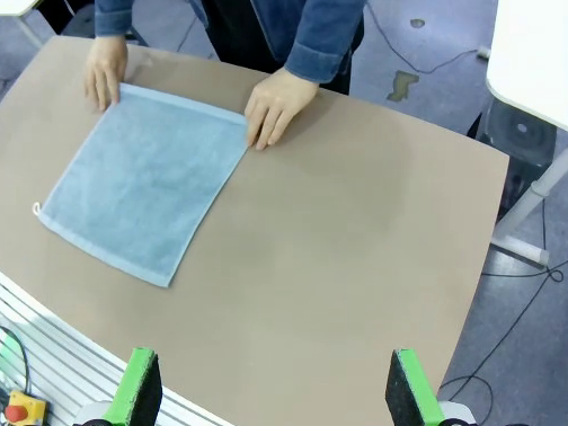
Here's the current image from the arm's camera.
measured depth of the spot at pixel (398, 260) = 24 in
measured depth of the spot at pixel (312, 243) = 25 in
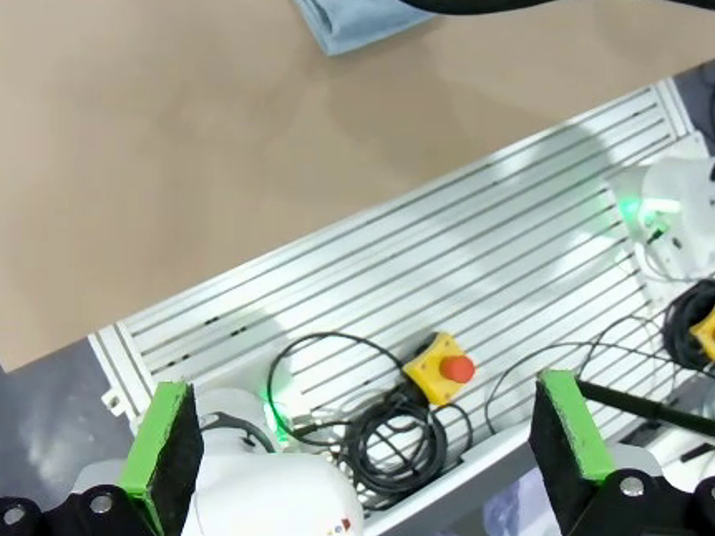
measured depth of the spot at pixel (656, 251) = 36 in
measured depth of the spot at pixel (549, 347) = 36 in
